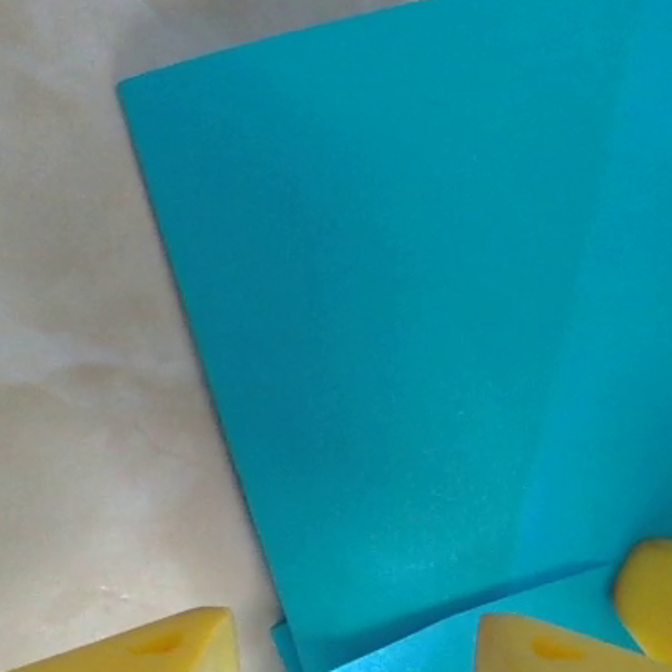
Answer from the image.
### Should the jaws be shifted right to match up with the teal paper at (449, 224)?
Yes.

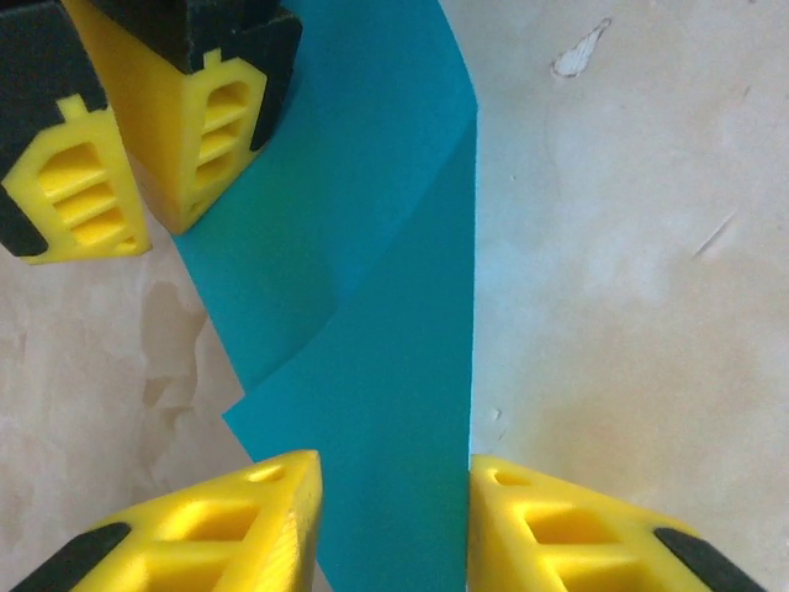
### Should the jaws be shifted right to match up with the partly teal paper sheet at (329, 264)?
No.

